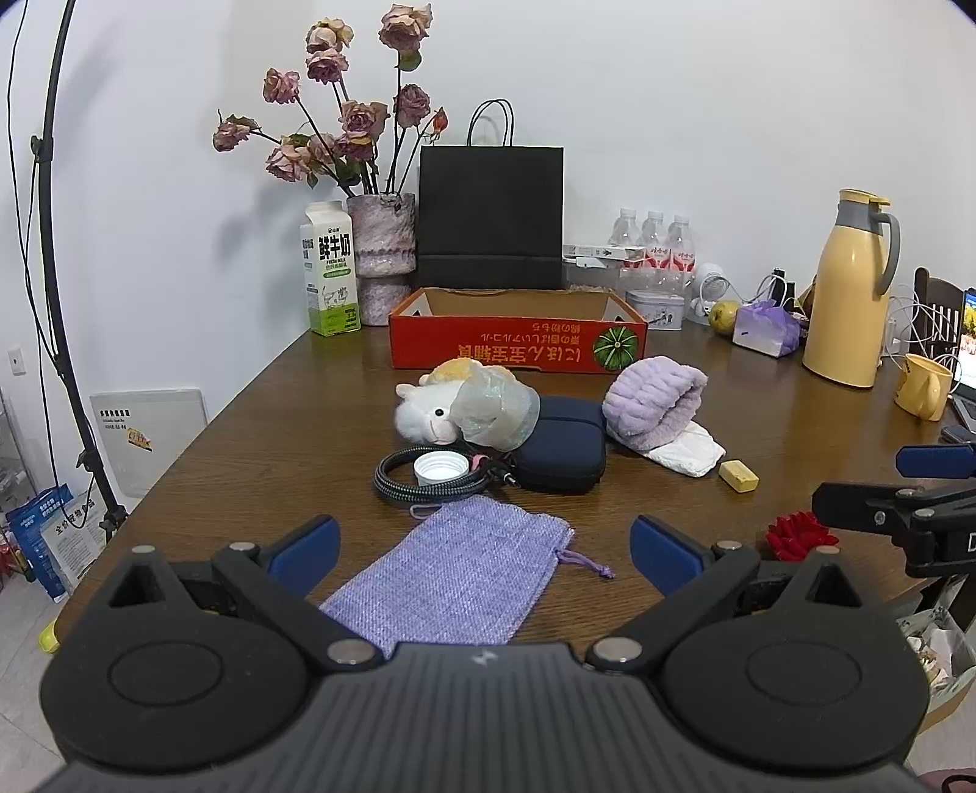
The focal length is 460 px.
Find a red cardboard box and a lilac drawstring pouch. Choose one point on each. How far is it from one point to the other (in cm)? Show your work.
Red cardboard box: pixel (516, 329), depth ~ 54.8 cm
Lilac drawstring pouch: pixel (469, 574), depth ~ 24.9 cm
Gap across the image ~ 19.6 cm
Depth gap = 54.8 - 24.9 = 29.9 cm
Distance = sqrt(gap across the image**2 + depth gap**2) = sqrt(19.6**2 + 29.9**2) = 35.8 cm
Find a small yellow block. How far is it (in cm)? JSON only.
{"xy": [733, 472], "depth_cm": 33.0}
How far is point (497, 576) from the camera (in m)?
0.248
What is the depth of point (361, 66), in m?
0.695
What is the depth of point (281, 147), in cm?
56.1
